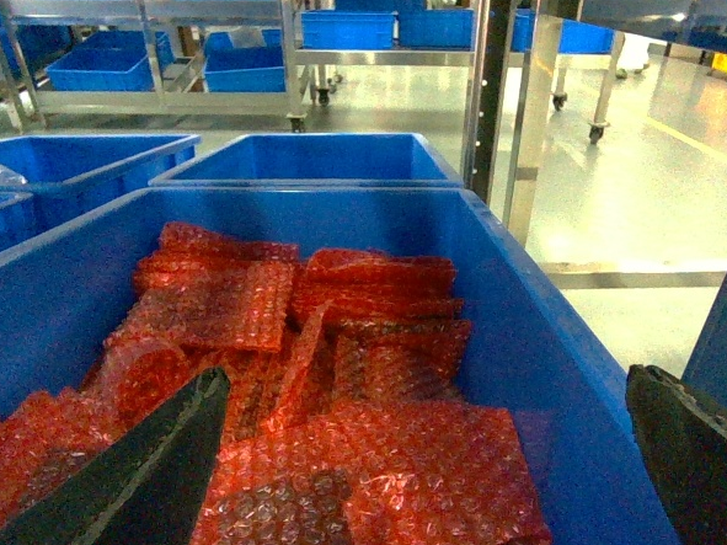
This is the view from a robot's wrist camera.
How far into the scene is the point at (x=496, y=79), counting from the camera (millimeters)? It's roughly 730 millimeters from the lens.
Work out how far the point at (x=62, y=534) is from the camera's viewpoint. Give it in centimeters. Roughly 6.1 centimeters.
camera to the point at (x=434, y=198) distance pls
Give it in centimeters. The depth is 51.7 centimeters.
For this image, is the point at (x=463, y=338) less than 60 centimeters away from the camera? Yes
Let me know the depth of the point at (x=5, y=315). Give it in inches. The point at (x=5, y=315) sits about 12.3 inches away.
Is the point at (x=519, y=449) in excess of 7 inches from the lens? Yes
